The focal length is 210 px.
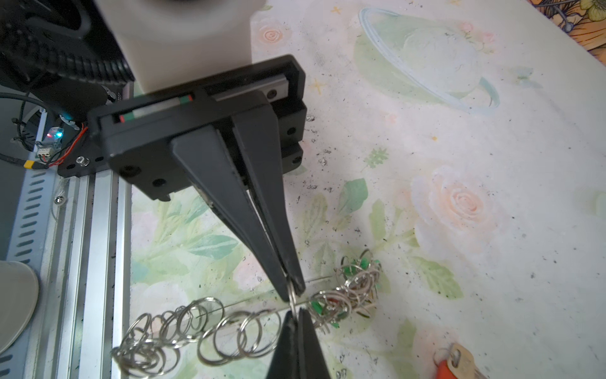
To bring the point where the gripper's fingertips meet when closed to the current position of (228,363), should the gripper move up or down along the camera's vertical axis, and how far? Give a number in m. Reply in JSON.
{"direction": "down", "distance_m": 0.089}

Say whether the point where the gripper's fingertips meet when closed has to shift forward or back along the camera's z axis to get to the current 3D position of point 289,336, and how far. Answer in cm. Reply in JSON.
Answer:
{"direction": "back", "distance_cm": 2.2}

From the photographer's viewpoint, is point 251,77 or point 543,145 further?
point 543,145

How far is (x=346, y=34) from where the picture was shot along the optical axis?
0.367m

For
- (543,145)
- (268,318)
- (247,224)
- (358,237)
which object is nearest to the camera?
(247,224)

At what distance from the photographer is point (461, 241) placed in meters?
0.231

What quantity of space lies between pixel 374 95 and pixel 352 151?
0.331 feet

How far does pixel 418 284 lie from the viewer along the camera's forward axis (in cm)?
21.6

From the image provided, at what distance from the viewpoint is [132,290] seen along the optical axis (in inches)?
8.72

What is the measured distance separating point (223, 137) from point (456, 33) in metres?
0.464

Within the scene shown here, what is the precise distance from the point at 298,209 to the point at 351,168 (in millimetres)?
84

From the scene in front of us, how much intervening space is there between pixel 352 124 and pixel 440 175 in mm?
126

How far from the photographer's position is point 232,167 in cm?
9.3

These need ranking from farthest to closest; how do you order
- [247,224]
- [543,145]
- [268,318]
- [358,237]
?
1. [543,145]
2. [358,237]
3. [268,318]
4. [247,224]

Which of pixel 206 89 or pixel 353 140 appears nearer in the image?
pixel 206 89

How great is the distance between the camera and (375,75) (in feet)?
1.075

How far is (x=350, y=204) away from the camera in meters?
0.250

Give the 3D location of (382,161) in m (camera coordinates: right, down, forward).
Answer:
(0.109, -0.046, 0.270)

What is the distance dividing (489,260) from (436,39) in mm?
341

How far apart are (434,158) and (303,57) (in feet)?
0.817

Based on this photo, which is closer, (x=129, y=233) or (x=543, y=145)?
(x=129, y=233)

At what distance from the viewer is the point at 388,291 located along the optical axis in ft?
0.704

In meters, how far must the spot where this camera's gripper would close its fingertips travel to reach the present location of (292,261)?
0.025

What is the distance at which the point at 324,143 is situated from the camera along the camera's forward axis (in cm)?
28.3

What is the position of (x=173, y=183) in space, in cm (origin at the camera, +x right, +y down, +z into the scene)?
(-7.0, -0.9, 12.0)

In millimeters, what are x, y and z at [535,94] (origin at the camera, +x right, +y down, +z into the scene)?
(343, -143, 306)

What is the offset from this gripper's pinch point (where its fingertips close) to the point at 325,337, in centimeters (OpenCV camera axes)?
(2.8, 7.1, 10.7)
